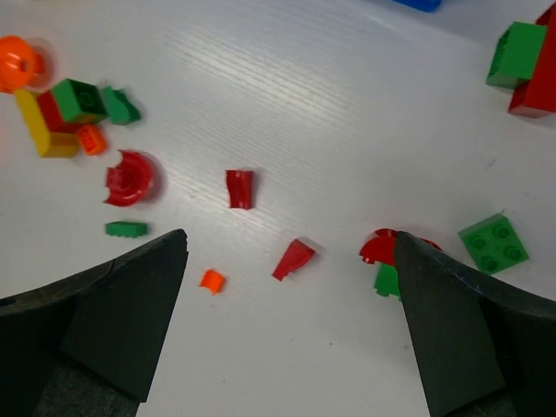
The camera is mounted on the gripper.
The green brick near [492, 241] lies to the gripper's right.
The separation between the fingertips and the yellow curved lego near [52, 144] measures 27.3 cm.
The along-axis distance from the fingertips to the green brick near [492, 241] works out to 5.1 cm.
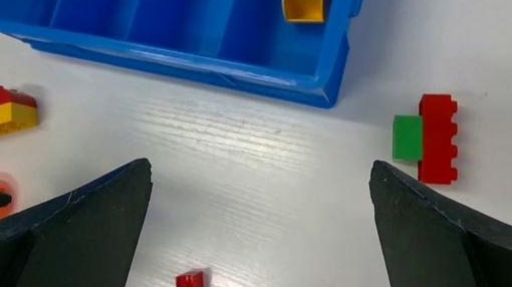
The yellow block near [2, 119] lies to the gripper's left.
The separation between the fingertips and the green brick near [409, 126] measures 16.7 cm.
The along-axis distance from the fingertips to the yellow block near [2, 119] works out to 16.1 cm.
